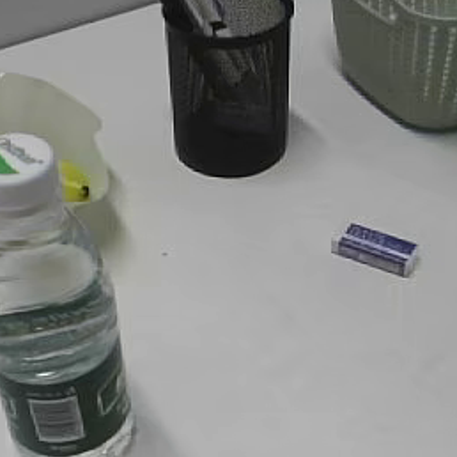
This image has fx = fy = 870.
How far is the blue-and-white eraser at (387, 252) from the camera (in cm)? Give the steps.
Actual size ≈ 4.7 cm
Endpoints: (340, 237), (415, 262)
Size in pixels = √((415 - 340)² + (262 - 237)²) = 79 px
Distance = focal length × actual size / size in pixels = 870 × 4.7 / 79 = 51.8 cm
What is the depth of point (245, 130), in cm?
55.7
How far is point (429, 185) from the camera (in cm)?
56.9
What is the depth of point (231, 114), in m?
0.547
